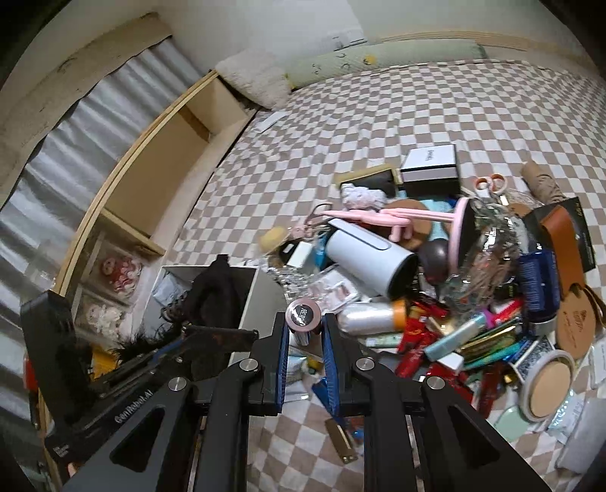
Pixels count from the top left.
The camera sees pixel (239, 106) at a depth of 819 mm.
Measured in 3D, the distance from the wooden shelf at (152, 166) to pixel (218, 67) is 486 mm.
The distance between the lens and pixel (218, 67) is 646 mm.
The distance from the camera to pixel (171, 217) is 728 mm.
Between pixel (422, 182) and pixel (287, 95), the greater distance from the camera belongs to pixel (287, 95).
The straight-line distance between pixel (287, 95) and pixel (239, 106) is 213 mm.
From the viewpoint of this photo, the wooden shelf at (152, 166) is 749 mm away.
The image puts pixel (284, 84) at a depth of 806 mm.
